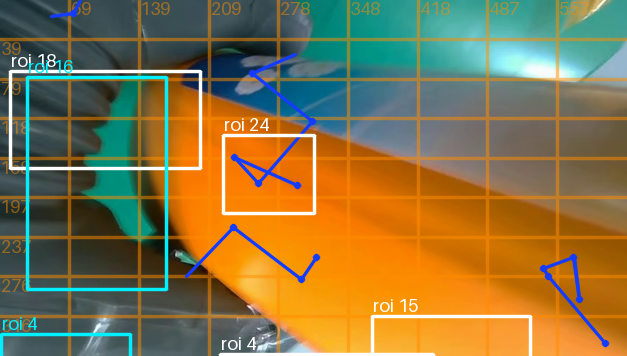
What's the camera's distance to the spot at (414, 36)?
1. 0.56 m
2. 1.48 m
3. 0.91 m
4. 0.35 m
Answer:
4. 0.35 m
